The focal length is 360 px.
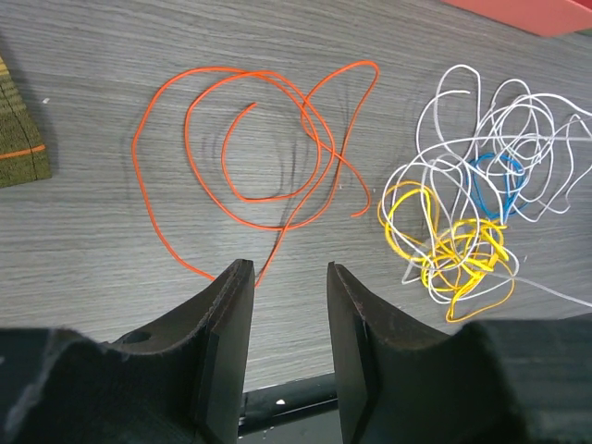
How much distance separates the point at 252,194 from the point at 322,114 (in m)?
0.081

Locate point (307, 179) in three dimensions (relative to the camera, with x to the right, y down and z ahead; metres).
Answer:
(0.008, -0.034, 0.281)

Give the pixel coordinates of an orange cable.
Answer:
(319, 147)

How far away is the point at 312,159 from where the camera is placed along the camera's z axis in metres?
0.279

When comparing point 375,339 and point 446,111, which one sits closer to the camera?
point 375,339

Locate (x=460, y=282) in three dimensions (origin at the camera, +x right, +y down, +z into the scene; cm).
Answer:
(17.5, 6.3, 38.7)

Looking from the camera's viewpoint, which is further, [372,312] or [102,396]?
[372,312]

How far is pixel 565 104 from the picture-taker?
1.309 ft

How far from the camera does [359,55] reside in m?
0.277

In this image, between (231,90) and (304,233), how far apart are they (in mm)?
119

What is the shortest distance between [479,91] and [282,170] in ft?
0.698

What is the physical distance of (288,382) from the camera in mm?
318

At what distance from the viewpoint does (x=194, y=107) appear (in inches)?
9.22

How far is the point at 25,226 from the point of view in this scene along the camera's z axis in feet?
0.682

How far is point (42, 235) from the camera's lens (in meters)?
0.213

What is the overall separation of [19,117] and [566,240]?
568 millimetres

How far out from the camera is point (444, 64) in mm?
313

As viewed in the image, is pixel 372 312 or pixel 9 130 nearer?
pixel 372 312
